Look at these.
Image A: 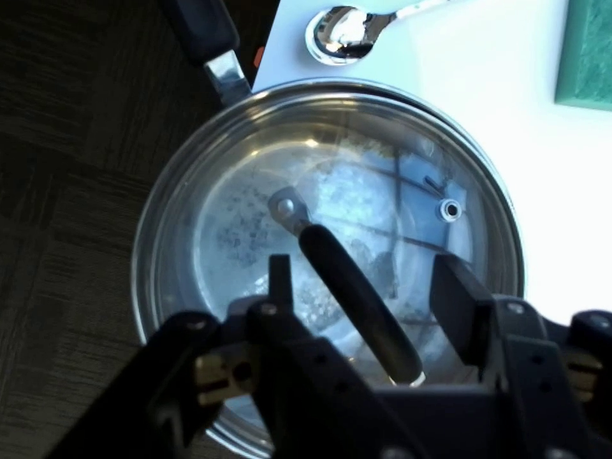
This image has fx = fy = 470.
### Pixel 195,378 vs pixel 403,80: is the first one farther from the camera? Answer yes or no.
no

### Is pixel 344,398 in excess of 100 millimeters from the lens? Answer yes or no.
no

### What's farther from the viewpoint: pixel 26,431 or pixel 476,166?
pixel 26,431

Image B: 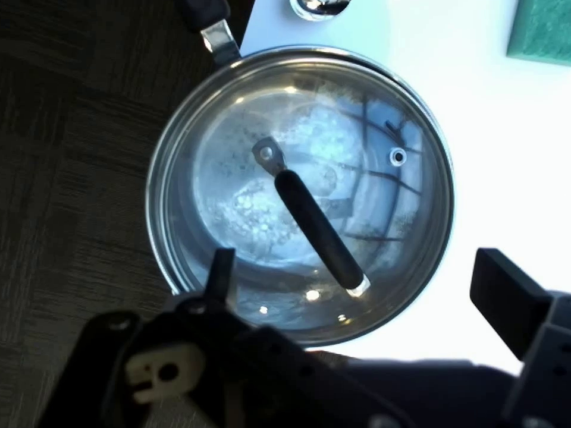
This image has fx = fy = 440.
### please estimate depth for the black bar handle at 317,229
205 millimeters

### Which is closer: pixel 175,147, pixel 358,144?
pixel 175,147

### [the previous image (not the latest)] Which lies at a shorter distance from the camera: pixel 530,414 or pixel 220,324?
pixel 530,414

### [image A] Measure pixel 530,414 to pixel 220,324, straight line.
71 millimeters

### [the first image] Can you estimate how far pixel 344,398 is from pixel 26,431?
996 millimeters

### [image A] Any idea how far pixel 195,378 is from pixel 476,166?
170 millimeters

